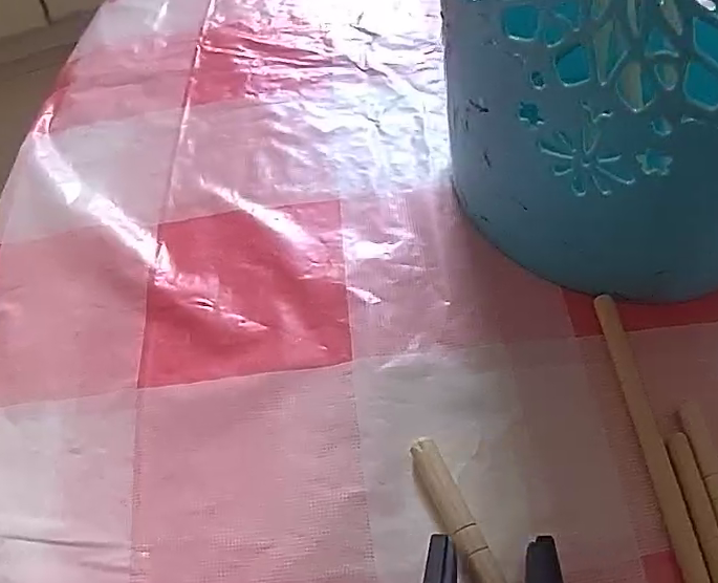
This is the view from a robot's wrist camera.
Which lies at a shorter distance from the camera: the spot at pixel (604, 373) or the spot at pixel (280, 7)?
The spot at pixel (604, 373).
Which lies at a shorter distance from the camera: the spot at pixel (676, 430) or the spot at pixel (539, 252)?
The spot at pixel (676, 430).
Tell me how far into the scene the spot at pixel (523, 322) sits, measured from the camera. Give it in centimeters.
15.5 cm.
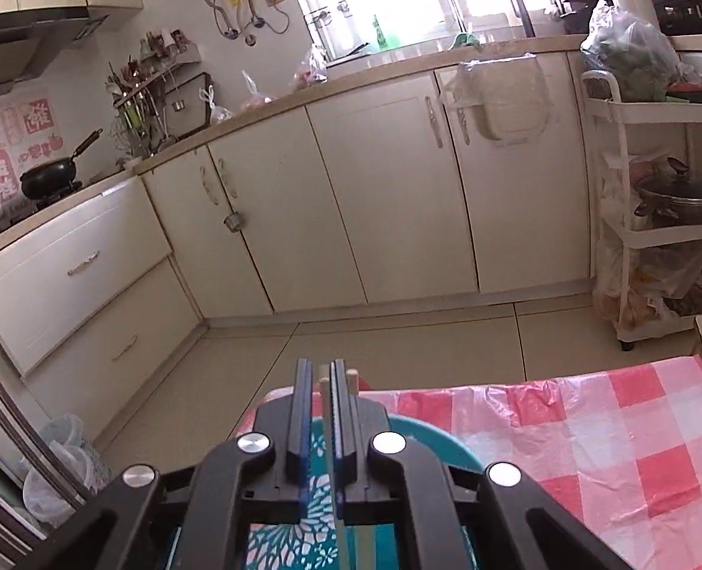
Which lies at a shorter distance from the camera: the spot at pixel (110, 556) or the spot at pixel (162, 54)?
The spot at pixel (110, 556).
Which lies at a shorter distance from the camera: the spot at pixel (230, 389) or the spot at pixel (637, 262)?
The spot at pixel (637, 262).
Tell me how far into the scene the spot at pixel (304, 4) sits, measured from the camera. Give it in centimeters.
120.4 cm.
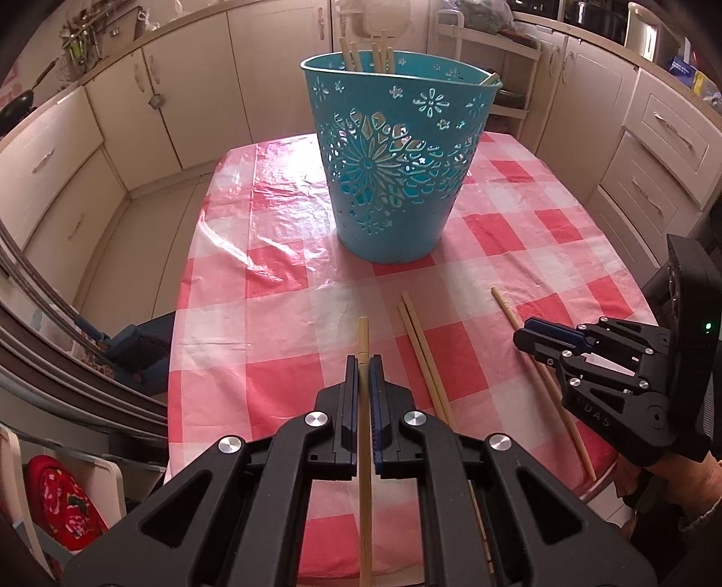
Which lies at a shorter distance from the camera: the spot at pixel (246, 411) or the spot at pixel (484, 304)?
The spot at pixel (246, 411).
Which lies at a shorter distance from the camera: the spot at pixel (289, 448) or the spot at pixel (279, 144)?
The spot at pixel (289, 448).
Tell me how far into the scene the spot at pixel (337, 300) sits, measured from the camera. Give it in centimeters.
21.5 cm.
